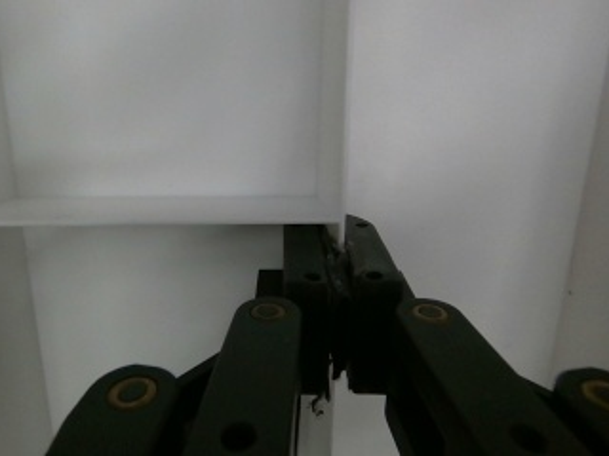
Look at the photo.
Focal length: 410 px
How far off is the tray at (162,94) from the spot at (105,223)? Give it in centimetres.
Around 6 centimetres.

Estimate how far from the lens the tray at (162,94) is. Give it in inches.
Around 5 inches.

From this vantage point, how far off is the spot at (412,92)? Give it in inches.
Around 6 inches.

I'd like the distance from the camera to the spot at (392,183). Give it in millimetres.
Around 150 millimetres.

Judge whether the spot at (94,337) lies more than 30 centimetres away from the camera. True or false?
False.

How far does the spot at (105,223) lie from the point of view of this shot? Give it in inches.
Around 4 inches.

